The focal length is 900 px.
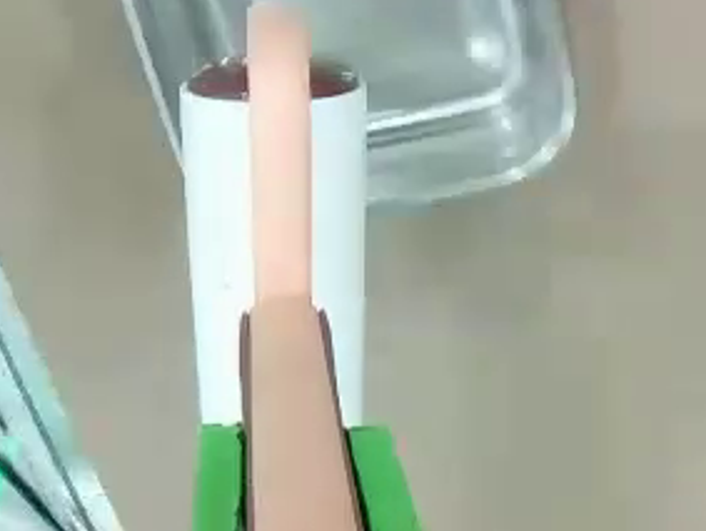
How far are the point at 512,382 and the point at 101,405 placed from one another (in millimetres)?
187

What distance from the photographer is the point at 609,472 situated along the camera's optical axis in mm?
403

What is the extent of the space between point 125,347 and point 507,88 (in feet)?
0.651

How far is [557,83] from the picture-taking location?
27.1 centimetres

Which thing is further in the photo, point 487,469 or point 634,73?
point 487,469

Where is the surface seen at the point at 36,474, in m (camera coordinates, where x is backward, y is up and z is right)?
(-0.620, -0.153, -0.230)

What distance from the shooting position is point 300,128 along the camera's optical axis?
174 millimetres

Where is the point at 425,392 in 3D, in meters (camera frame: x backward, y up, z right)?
(-0.389, -0.055, 0.032)

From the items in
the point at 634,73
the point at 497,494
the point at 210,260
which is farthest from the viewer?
the point at 497,494

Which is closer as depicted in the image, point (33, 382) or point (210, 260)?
point (210, 260)

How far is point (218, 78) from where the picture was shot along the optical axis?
0.674 feet

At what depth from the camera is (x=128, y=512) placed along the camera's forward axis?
0.436 meters

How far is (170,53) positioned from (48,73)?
0.077 metres

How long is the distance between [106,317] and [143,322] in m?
0.017

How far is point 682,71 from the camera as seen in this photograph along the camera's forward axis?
1.040 ft

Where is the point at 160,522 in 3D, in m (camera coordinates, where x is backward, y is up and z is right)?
(-0.438, -0.130, -0.096)

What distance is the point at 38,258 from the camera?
1.223 ft

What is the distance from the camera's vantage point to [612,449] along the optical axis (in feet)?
1.303

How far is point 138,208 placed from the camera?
358 millimetres

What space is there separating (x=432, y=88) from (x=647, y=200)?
95 millimetres

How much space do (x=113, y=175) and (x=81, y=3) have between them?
0.071 metres

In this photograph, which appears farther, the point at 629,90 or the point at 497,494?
the point at 497,494

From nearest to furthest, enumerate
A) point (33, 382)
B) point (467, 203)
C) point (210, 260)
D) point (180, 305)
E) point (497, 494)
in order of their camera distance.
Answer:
point (210, 260)
point (467, 203)
point (180, 305)
point (497, 494)
point (33, 382)
